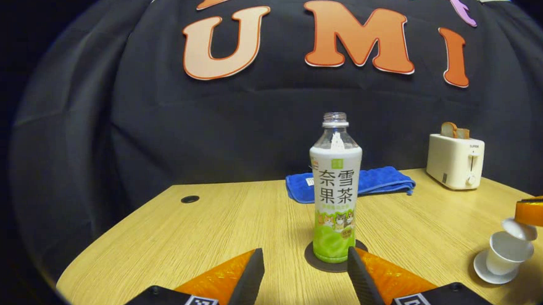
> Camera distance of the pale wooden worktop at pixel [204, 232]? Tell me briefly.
About 0.354 m from the camera.
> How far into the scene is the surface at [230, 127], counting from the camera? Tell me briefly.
0.681 m or so.
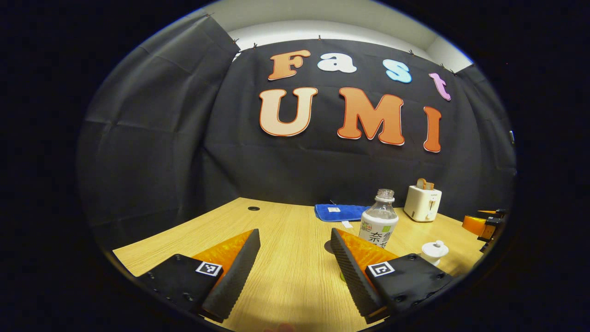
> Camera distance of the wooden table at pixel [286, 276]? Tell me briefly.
About 0.223 m from the camera.
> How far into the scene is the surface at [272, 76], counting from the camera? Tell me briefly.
0.821 m or so.
